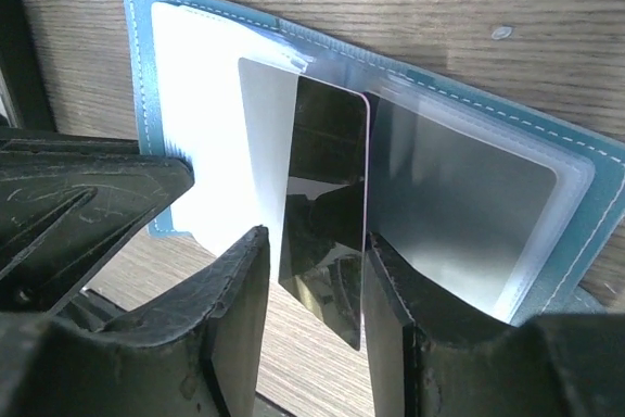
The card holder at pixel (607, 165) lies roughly 3.3 in from the fingertips.
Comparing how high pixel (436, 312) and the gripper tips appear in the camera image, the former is lower.
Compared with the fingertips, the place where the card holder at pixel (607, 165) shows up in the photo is higher.
